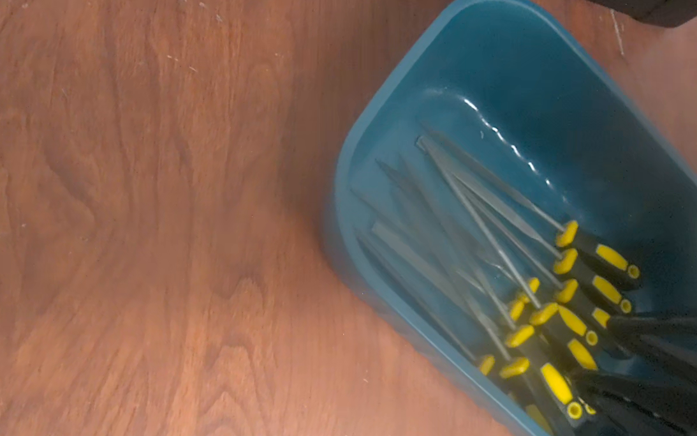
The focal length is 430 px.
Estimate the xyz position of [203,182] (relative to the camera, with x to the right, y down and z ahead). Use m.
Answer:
(-0.077, -0.016, 0.227)

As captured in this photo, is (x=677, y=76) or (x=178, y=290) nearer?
(x=178, y=290)

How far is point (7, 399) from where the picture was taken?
17.8 cm

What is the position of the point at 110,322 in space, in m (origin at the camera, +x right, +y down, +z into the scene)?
(-0.116, 0.048, 0.199)

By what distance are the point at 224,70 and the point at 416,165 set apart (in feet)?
0.397

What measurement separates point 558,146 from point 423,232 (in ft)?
0.331

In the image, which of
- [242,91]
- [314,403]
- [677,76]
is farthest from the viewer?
[677,76]

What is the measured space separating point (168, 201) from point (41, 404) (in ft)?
0.348

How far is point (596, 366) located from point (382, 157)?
17.9 cm

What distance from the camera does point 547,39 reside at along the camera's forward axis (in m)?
0.240

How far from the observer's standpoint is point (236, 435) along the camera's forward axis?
20.5cm

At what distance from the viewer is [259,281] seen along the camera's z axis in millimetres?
225

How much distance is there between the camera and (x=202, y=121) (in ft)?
0.769

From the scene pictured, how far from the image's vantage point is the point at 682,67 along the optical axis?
36.3cm

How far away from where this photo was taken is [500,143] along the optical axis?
290 millimetres

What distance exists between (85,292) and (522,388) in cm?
24.6

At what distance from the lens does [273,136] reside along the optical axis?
0.804 ft

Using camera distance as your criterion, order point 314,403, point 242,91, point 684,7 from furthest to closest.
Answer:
point 684,7 → point 242,91 → point 314,403

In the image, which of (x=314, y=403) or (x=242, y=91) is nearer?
(x=314, y=403)

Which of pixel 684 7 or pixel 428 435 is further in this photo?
pixel 684 7

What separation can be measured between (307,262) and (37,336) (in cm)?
13.3

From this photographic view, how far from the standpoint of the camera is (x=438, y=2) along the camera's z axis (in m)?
0.299

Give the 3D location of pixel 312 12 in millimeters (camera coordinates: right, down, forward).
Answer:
(-22, -111, 269)
